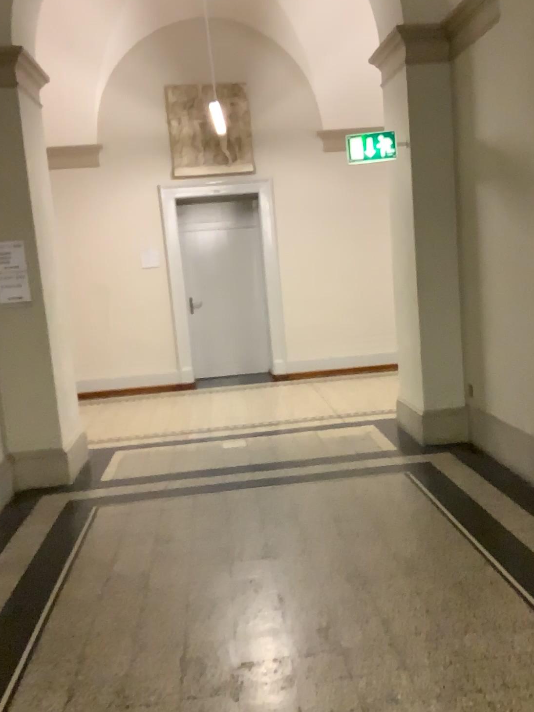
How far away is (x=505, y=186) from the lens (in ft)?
15.4

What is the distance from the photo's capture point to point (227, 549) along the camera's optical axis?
4037mm

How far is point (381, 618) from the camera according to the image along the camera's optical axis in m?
3.13

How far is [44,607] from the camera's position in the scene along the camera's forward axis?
354cm

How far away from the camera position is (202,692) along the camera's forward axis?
8.93 ft

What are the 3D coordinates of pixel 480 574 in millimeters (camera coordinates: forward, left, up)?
(3437, -946, -971)

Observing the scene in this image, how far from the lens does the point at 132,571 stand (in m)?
3.85

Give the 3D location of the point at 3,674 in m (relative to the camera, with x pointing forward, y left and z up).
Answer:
(2.99, 0.99, -1.20)

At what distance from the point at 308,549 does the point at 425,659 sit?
1215 mm

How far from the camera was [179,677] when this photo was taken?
2832 millimetres

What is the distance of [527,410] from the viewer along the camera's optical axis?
467 cm

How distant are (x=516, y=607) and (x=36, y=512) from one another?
118 inches

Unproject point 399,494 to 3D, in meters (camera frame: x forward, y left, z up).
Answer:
(4.67, -0.80, -0.83)

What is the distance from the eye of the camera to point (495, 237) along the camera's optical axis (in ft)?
16.0

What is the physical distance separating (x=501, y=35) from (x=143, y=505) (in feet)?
11.6
